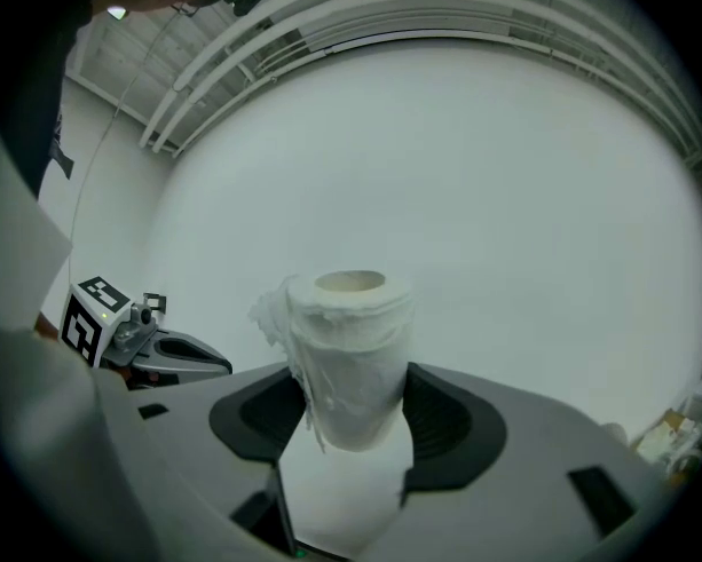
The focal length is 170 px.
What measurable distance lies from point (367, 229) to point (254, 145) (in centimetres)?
72.4

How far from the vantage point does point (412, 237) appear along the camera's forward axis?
0.35 meters

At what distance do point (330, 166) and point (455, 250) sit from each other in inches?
15.94

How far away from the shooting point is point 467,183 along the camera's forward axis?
12.74 inches

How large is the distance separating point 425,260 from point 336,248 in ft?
0.66

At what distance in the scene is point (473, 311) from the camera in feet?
0.95

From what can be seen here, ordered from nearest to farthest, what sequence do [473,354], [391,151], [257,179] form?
[473,354]
[391,151]
[257,179]

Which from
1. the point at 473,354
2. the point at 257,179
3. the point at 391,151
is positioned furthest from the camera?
the point at 257,179

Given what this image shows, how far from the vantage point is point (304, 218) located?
44.1 centimetres

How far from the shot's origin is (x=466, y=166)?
328mm

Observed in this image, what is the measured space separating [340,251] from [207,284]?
0.54m

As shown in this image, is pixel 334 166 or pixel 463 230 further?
pixel 334 166

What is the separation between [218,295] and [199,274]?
0.610ft

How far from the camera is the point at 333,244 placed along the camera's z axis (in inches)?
15.81

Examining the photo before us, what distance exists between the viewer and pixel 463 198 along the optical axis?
12.74 inches

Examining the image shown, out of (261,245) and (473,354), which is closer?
(473,354)

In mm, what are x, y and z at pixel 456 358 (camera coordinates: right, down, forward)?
(204, 152, 288)

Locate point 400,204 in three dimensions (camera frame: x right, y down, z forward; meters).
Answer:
(0.112, -0.176, 0.366)

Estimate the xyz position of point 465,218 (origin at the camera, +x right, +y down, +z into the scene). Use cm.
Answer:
(24.6, -13.6, 31.8)

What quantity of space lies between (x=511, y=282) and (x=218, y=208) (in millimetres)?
999

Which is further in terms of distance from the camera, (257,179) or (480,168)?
(257,179)

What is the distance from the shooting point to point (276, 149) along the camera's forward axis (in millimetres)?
545

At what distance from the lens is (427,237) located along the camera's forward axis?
338 millimetres
